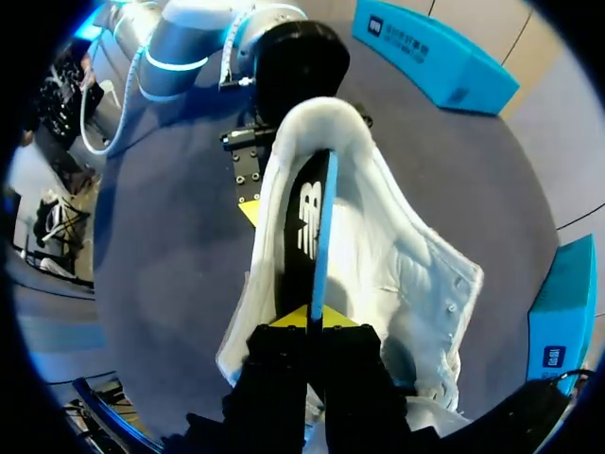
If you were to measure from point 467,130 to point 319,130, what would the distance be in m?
0.356

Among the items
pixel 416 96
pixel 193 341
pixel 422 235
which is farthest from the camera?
pixel 416 96

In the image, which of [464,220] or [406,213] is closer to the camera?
[406,213]

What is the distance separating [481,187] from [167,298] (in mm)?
433

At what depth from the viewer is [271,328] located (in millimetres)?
85

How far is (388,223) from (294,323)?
8.1 centimetres

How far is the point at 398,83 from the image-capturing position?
271 mm

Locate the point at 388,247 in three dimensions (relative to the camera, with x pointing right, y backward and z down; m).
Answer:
(0.049, -0.128, 0.010)

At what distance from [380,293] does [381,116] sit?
235 millimetres

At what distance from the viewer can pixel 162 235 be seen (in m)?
0.176

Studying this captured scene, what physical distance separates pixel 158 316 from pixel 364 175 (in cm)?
23.9

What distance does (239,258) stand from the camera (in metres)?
0.175

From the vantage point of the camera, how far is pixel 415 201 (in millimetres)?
202

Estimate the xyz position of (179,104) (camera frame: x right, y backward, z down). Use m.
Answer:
(-0.244, -0.237, -0.229)

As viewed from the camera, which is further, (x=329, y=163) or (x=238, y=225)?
(x=238, y=225)

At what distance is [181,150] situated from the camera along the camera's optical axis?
0.207m

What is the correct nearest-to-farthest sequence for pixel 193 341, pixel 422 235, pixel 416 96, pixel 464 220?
1. pixel 422 235
2. pixel 193 341
3. pixel 464 220
4. pixel 416 96

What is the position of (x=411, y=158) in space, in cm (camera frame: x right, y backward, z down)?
(12.1, -21.9, -9.4)

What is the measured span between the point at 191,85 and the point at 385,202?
1.016 feet

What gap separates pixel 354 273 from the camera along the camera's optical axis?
154mm

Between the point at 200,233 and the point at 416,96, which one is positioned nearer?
the point at 200,233

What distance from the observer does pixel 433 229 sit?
7.66 inches

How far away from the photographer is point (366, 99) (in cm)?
24.6
